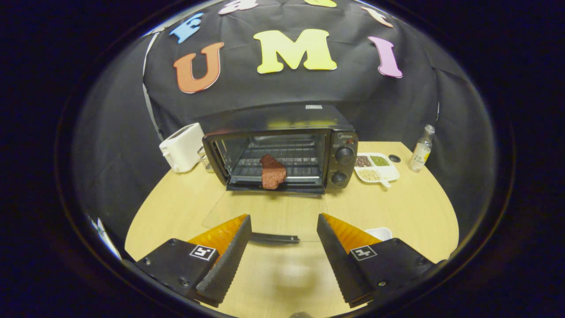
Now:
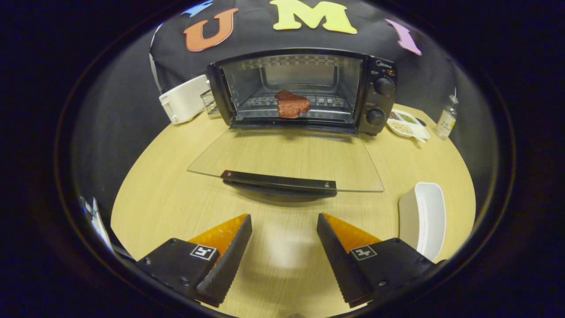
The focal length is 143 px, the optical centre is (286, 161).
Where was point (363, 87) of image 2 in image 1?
[327, 158]
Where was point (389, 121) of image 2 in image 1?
[358, 171]
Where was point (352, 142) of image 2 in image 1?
[322, 198]
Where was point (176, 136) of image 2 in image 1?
[179, 185]
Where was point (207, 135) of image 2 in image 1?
[207, 188]
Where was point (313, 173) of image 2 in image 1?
[289, 227]
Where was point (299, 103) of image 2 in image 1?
[277, 173]
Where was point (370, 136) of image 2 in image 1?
[339, 189]
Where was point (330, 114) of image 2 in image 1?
[303, 179]
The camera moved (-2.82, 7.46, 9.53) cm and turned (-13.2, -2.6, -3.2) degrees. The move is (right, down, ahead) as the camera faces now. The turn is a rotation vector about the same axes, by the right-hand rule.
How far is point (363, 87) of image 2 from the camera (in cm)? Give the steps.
In image 1: (327, 158)
Lens distortion: too large to triangulate
Depth ≈ 17.9 cm
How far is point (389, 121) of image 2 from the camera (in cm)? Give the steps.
In image 1: (358, 171)
Lens distortion: too large to triangulate
Depth ≈ 29.2 cm
